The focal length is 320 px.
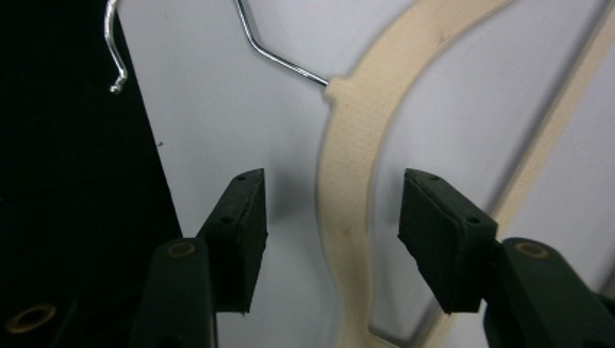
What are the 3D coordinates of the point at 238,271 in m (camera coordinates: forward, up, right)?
(0.069, -0.021, -0.015)

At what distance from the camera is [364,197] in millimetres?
107

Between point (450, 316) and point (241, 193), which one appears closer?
point (241, 193)

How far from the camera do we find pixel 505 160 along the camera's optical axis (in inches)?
4.24

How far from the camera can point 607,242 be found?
0.111 m

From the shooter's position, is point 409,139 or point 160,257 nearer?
point 160,257

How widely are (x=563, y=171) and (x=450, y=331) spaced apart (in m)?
0.069

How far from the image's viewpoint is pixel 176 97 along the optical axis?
105mm

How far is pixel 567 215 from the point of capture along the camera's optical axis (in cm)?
11.0

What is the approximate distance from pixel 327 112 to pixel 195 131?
4.5cm

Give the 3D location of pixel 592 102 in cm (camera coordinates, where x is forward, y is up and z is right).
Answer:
(10.5, 2.4, 9.6)

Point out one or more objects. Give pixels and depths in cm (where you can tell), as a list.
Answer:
- hook [292, 67]: 10.3 cm
- cream hanger [344, 196]

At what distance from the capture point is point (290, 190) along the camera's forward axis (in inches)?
4.28

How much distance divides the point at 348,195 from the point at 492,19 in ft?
0.244

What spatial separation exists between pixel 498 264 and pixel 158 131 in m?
0.104

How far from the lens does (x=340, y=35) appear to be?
0.103 metres

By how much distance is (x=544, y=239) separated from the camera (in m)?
0.111
